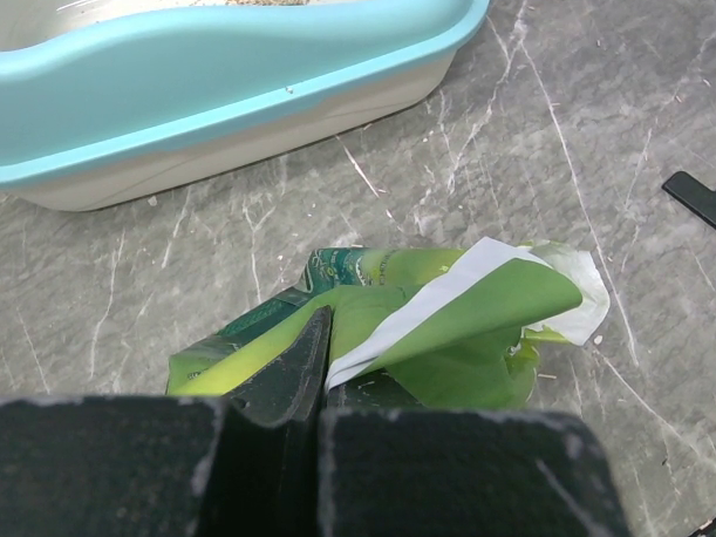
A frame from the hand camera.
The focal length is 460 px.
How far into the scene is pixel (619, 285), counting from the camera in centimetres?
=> Around 37.2 centimetres.
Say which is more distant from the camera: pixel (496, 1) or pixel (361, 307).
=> Pixel (496, 1).
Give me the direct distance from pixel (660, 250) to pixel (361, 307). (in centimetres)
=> Around 34.9 centimetres.
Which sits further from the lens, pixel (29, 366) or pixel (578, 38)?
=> Pixel (578, 38).
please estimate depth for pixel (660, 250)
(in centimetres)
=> Around 38.1 centimetres.
